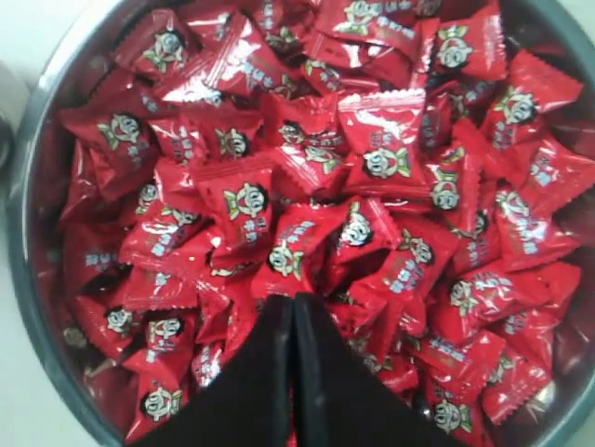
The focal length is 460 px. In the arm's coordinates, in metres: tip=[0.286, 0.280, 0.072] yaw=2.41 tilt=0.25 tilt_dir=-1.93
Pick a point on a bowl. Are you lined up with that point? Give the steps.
Bowl: at (537, 25)
Where the gripper would land: (303, 280)
Error right in the picture ≈ 0.080 m
Error up in the picture ≈ 0.091 m
Picture right, in the arm's axes = (cos(yaw), sin(yaw)) = (cos(2.41), sin(2.41)) = (-0.744, 0.668)
Picture up, in the arm's axes = (-sin(yaw), cos(yaw)) = (-0.668, -0.744)
Move = error right × picture right + error up × picture up = 0.080 × (-0.744, 0.668) + 0.091 × (-0.668, -0.744) = (-0.120, -0.014) m
Goal = tip + move = (0.286, 0.280) + (-0.120, -0.014) = (0.166, 0.266) m
Distance to move = √((-0.120)² + (-0.014)²) = 0.121 m
Lined up (within 0.02 m)? 0.121 ≥ 0.02, so no
